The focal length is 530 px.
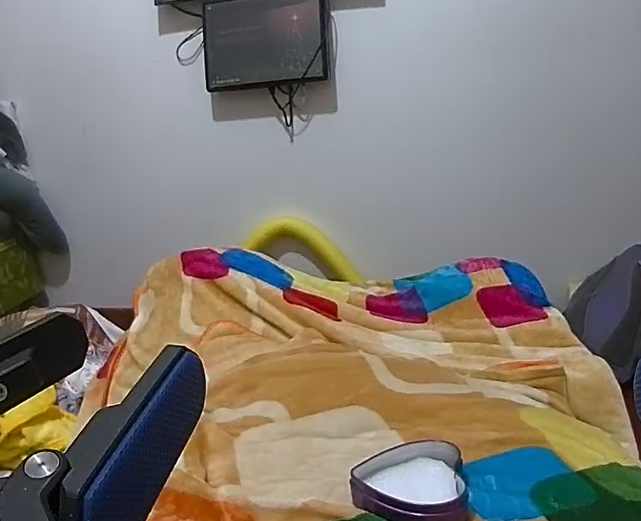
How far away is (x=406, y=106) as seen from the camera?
1.575 meters

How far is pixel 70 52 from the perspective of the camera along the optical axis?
1.682 meters

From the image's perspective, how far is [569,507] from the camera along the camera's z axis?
0.370 meters

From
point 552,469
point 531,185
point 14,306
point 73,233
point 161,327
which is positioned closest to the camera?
point 552,469

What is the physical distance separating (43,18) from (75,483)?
2.104m

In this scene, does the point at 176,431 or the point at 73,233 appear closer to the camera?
the point at 176,431

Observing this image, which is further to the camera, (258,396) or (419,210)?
(419,210)

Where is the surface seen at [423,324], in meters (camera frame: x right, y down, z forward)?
(0.187, 0.119, 0.957)

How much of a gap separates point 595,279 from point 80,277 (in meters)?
1.886

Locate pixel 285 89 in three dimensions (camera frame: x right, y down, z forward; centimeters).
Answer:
(-12.0, -53.6, 161.5)

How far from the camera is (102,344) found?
1203 mm

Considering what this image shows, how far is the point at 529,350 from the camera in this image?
0.783 metres

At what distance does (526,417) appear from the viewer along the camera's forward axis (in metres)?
0.517

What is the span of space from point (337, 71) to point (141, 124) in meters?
0.709

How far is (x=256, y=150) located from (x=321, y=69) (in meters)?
0.348

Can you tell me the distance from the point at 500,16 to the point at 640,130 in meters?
0.612

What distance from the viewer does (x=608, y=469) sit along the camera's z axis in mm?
413

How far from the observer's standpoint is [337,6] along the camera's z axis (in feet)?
4.954

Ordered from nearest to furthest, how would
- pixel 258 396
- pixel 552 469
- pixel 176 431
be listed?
pixel 176 431 < pixel 552 469 < pixel 258 396

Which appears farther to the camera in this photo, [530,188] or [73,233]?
[73,233]

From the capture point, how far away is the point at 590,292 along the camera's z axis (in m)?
1.531

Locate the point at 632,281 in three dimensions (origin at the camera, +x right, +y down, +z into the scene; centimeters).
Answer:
(93.4, 8.3, 139.7)

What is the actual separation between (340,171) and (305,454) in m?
1.253
